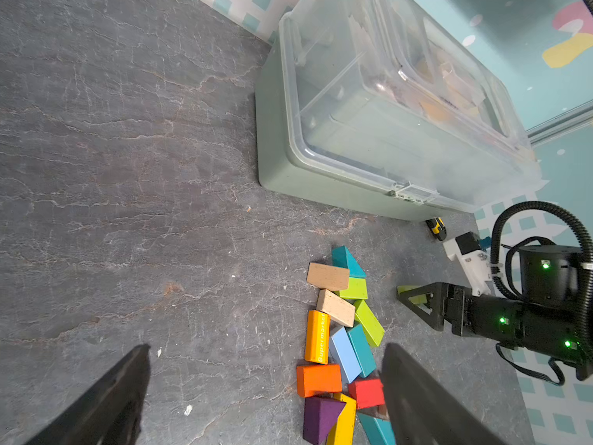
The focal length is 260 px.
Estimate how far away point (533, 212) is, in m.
0.695
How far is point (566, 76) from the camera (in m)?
0.587
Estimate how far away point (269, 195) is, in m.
0.392
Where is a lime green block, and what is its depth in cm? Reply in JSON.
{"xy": [364, 315], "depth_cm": 39.4}
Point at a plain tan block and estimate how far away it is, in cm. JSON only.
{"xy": [330, 278], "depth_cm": 37.2}
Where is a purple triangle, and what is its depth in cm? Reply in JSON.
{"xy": [323, 409], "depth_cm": 29.7}
